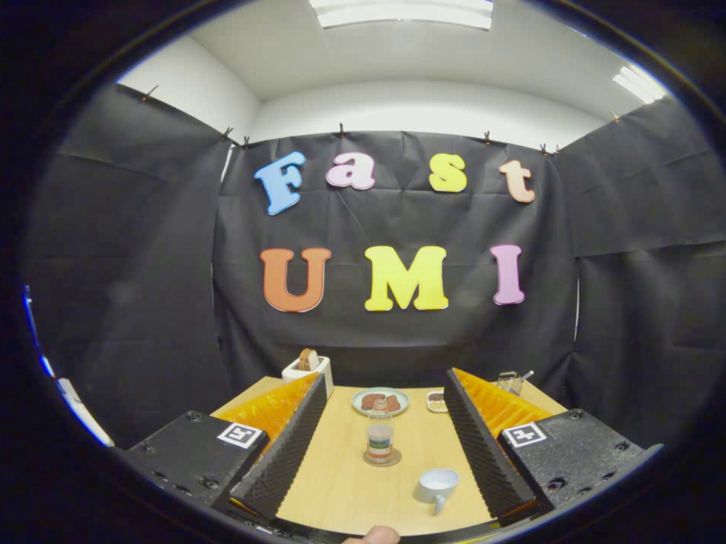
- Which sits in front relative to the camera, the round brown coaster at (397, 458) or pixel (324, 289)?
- The round brown coaster at (397, 458).
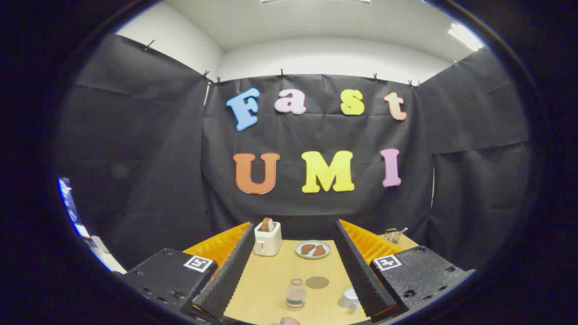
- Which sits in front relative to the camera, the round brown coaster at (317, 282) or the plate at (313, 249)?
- The round brown coaster.
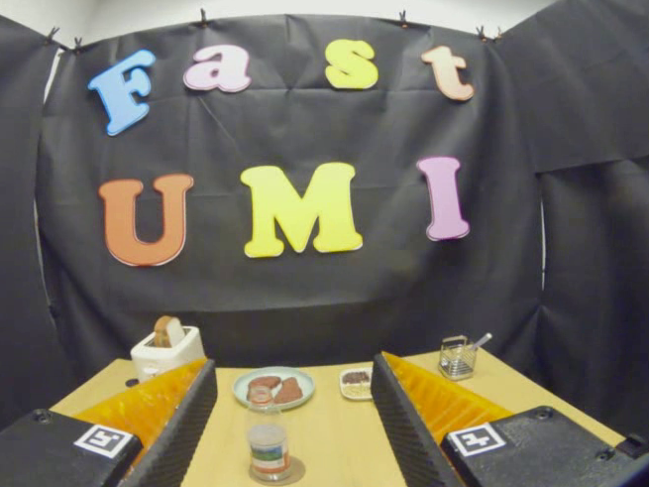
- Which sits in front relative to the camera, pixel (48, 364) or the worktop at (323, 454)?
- The worktop at (323, 454).
